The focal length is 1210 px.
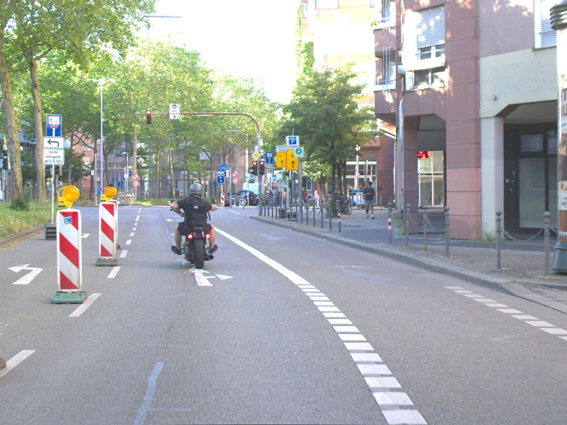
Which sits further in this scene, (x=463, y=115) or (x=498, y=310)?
(x=463, y=115)

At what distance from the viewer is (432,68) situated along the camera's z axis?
32.9 metres

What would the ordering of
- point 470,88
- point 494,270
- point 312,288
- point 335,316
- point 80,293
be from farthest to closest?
1. point 470,88
2. point 494,270
3. point 312,288
4. point 80,293
5. point 335,316

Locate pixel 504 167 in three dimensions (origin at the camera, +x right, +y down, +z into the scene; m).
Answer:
(5.55, -1.13, 30.63)

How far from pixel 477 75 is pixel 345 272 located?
10320mm

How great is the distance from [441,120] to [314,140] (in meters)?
23.9

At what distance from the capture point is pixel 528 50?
29.8 metres

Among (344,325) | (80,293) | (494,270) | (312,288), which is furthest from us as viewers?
(494,270)

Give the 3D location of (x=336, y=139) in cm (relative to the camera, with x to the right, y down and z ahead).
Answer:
(252, -344, 5774)

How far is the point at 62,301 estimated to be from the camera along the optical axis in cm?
1568

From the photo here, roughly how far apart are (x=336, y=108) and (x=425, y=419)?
4917 cm

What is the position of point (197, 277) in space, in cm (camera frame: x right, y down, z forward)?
(-148, 111, 2092)

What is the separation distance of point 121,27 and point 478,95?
86.6 ft

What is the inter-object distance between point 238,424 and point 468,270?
49.0 ft

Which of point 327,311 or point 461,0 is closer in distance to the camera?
point 327,311

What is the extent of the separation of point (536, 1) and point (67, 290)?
52.9ft

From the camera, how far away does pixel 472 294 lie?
18.4m

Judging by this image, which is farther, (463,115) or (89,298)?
(463,115)

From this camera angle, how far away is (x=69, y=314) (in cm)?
1478

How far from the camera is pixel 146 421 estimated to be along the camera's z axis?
26.7 feet

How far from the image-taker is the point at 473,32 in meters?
31.5

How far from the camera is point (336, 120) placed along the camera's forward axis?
189 ft

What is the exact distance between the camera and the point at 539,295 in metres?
17.9
